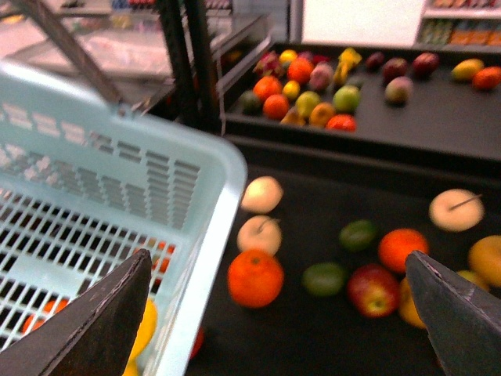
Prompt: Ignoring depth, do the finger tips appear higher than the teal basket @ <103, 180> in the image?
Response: no

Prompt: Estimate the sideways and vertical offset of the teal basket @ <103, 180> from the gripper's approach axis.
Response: left by 183 mm; down by 103 mm

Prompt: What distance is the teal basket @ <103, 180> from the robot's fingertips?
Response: 325 mm

